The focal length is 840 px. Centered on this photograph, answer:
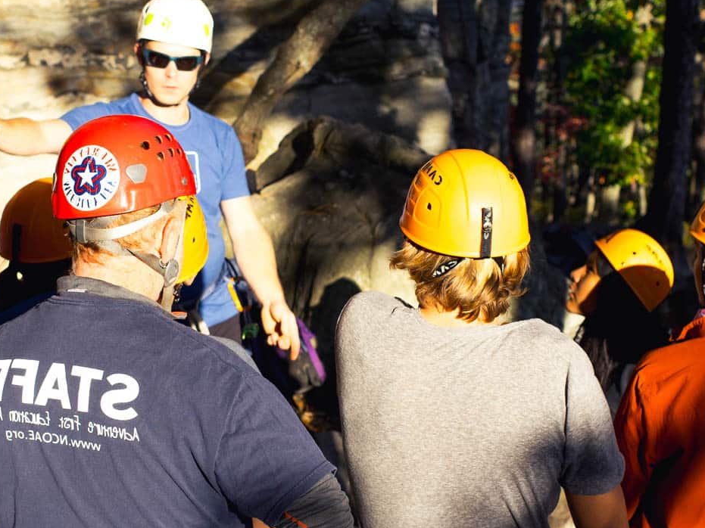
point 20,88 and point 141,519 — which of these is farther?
point 20,88

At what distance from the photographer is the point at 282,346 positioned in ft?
12.3

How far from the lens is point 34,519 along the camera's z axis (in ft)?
6.22

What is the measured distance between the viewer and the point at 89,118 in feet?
12.5

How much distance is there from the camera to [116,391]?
182 centimetres

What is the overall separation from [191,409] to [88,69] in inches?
321

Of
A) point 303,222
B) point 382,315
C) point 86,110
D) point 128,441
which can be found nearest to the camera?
point 128,441

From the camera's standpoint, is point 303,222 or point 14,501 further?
point 303,222

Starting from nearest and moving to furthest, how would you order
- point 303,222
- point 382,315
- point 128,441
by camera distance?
point 128,441 < point 382,315 < point 303,222

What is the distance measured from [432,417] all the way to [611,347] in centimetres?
184

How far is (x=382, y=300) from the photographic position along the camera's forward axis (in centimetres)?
239

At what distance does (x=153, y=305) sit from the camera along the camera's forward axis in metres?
1.99

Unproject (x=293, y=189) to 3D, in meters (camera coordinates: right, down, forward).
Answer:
(-0.55, -0.69, 7.80)

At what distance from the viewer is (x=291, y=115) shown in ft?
32.8

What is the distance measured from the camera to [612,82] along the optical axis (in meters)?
20.1

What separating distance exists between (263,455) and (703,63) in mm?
29951

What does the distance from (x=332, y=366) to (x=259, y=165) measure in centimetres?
324

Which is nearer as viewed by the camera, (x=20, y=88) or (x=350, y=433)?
(x=350, y=433)

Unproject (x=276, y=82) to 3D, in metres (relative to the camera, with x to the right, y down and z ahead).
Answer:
(-0.76, -1.80, 8.24)

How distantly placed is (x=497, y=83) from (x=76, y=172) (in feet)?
52.9

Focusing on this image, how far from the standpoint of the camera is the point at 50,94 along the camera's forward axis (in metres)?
9.03

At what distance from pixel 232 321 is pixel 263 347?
562 millimetres

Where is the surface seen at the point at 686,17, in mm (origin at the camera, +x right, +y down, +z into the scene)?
(3736, -2766, 9629)
